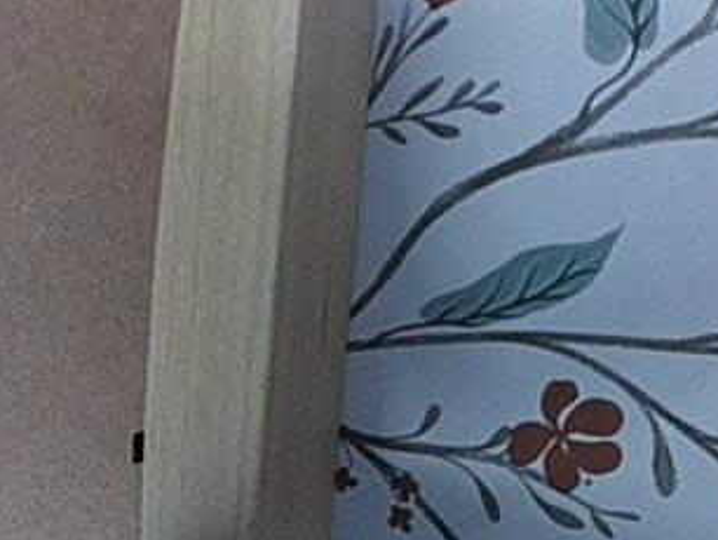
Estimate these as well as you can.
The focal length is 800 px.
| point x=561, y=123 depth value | 10.7 cm |
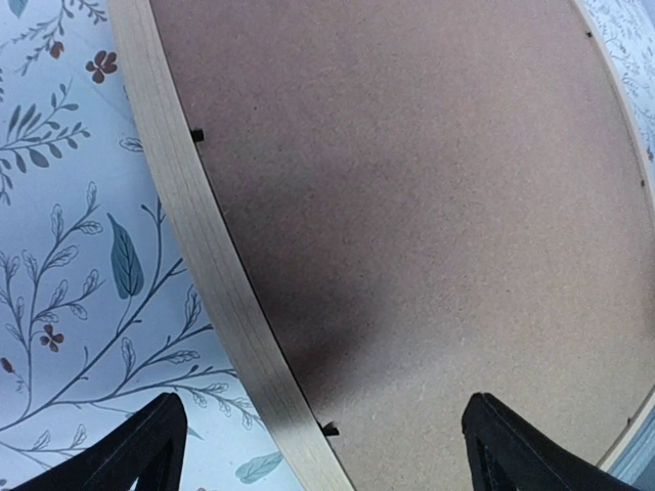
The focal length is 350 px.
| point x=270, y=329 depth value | 12.1 cm |
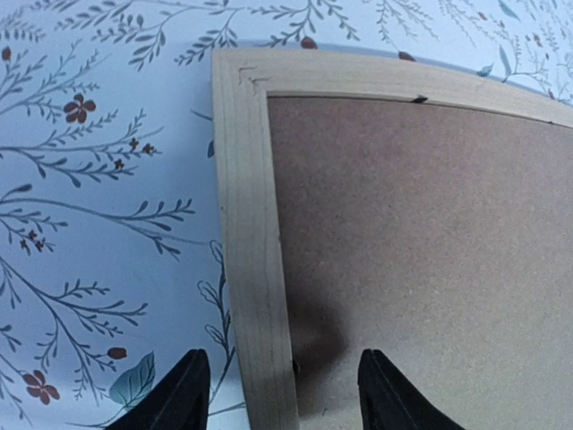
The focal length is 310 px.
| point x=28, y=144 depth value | 9.8 cm |
